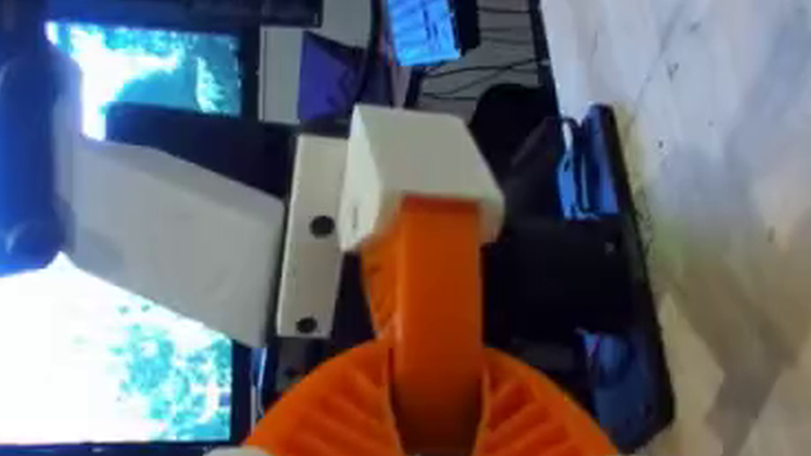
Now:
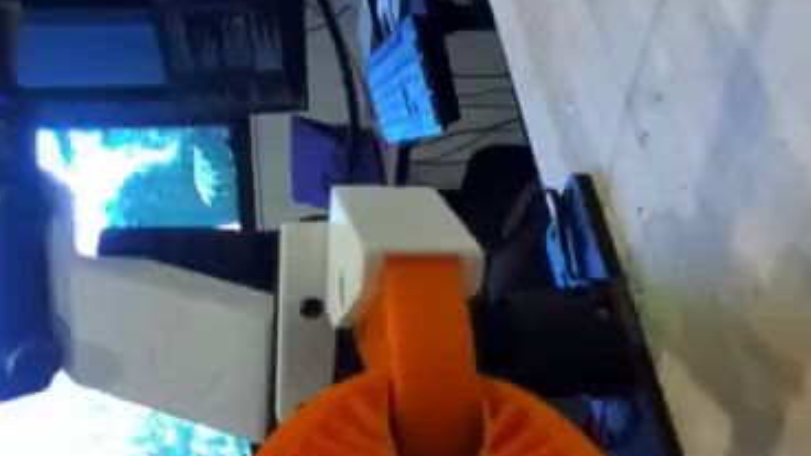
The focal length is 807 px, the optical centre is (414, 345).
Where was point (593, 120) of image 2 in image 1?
[624, 49]
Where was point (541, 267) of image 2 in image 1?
[550, 197]
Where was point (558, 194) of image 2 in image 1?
[576, 124]
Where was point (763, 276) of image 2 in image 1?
[781, 219]
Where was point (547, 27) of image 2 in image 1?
out of view
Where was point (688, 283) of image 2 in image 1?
[701, 223]
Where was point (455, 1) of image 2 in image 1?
out of view
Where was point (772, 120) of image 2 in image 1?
out of view
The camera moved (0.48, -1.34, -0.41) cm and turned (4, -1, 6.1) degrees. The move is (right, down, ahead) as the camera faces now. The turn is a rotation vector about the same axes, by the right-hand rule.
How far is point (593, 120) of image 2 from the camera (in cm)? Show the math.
In image 1: (624, 49)
Lens distortion: small
With the camera's turn undone = (624, 49) rotated by (-4, 1, -6.1) degrees = (605, 89)
Shift in y = 89 - 120 = -31 px
Pixels from centre = 89 - 345 = -256 px
Depth = (focal length * move down - pixels from centre * move ahead) / shift = (807 * (-1.34) - (-256) * (-0.41)) / (-31) = (-1081.38 - 104.96) / (-31) = -1186.34 / (-31) = 38.3 cm
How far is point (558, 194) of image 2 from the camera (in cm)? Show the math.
In image 1: (576, 124)
Lens distortion: small
With the camera's turn undone = (576, 124) rotated by (-4, 1, -6.1) degrees = (567, 166)
Shift in y = 166 - 194 = -28 px
Pixels from centre = 166 - 345 = -179 px
Depth = (focal length * move down - pixels from centre * move ahead) / shift = (807 * (-1.34) - (-179) * (-0.41)) / (-28) = (-1081.38 - 73.39) / (-28) = -1154.77 / (-28) = 41.2 cm
